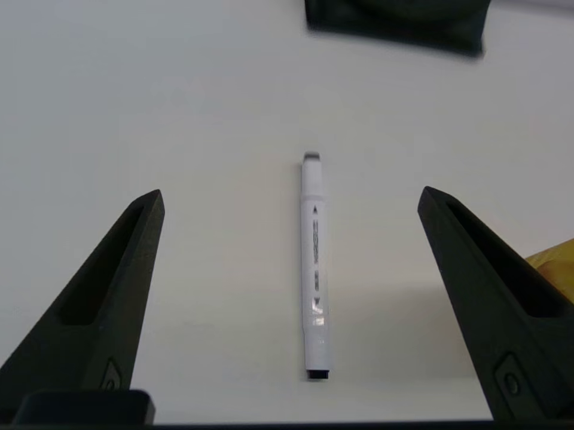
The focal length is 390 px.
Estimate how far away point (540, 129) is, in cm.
33.9
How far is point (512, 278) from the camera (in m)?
0.085
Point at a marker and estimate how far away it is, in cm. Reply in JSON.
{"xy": [314, 269], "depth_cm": 26.4}
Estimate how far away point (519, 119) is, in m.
0.342
